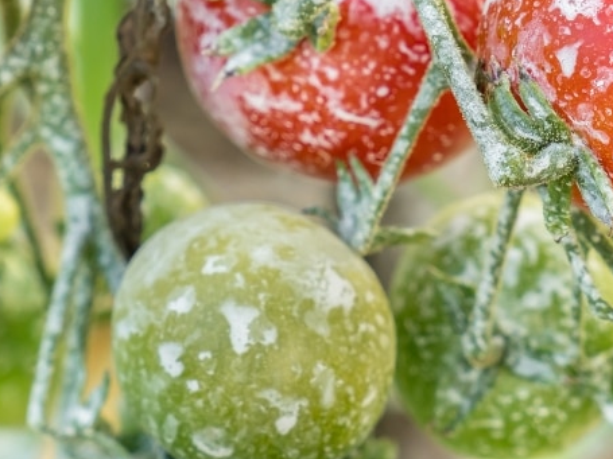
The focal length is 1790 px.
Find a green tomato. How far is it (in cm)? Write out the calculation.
Position in the image: (253, 343)
Edges: (138, 253), (367, 434)
Size in the image = sqrt((367 - 138)^2 + (434 - 253)^2) = 292 px
Real size: about 2.7 cm
Depth = focal length * real size / size in the image = 1790 * 2.7 / 292 = 16.6 cm
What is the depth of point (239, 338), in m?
0.165
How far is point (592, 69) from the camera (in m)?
0.155
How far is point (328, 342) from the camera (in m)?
0.167
